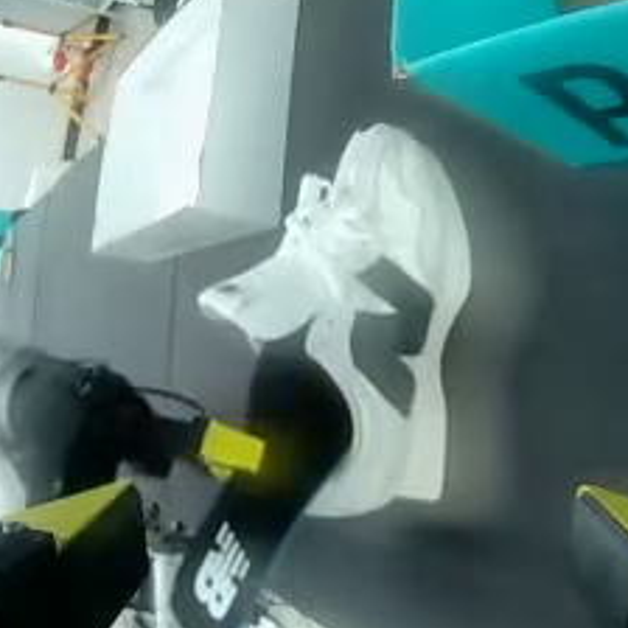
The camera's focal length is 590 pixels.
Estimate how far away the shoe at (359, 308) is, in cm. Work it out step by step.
Real span ~ 22.6 cm
Edges: (300, 196), (445, 471)
Span in the image = sqrt((445 - 300)**2 + (471 - 196)**2) = 311 px
Depth = focal length * real span / span in the image = 590 * 22.6 / 311 = 42.9 cm
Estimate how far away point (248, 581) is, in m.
0.320
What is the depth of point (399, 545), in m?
0.439
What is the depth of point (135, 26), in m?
3.834
